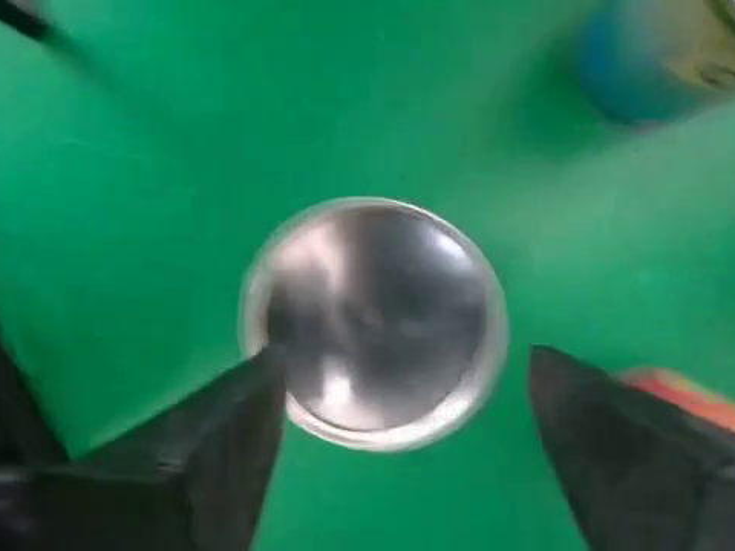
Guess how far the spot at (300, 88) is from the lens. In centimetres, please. 21.9
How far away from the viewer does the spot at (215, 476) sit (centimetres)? 6.7
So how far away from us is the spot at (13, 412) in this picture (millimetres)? 223
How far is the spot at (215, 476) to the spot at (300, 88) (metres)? 0.188
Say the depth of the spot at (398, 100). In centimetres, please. 21.8
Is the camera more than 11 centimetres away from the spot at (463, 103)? yes
